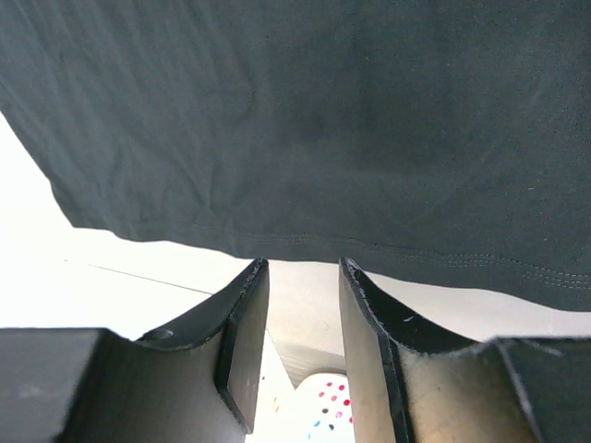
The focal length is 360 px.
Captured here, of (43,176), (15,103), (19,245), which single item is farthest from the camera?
(19,245)

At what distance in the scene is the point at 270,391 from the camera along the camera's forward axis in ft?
1.128

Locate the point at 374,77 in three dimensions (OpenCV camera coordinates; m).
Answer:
(0.030, -0.059, 0.147)

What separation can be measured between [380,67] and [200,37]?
9.2 centimetres

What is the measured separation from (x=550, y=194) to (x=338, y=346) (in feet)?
0.649

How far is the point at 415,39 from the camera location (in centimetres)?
13.2

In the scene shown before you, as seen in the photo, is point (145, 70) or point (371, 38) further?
point (145, 70)

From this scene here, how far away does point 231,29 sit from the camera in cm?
16.5

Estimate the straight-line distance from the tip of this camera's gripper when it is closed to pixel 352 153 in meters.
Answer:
0.061

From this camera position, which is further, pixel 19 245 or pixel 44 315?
pixel 19 245

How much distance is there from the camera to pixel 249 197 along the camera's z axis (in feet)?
0.728

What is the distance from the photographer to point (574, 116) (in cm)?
12.2

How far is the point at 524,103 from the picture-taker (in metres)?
0.127

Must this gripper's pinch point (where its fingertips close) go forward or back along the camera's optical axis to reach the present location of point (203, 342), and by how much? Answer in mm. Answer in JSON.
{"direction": "back", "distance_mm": 82}

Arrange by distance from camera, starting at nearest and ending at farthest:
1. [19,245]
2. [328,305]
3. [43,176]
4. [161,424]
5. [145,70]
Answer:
[161,424] < [145,70] < [328,305] < [43,176] < [19,245]

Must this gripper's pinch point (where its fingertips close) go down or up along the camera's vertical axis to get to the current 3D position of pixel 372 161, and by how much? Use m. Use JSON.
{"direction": "up", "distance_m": 0.047}

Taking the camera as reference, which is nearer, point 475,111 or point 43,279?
point 475,111

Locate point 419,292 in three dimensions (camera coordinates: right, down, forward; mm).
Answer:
(70, 41, 212)

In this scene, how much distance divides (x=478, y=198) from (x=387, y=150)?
0.146ft

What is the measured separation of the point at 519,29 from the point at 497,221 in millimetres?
77

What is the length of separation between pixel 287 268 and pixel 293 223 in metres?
0.056

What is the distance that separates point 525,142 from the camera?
0.440ft

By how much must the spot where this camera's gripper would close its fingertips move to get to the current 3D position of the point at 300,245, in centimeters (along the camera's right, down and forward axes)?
(-0.1, -0.5, 7.1)

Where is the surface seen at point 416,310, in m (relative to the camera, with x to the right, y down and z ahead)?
(0.072, 0.054, 0.221)

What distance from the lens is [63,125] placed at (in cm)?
28.1

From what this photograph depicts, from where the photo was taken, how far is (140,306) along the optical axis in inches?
14.16

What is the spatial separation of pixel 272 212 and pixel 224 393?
15.3cm
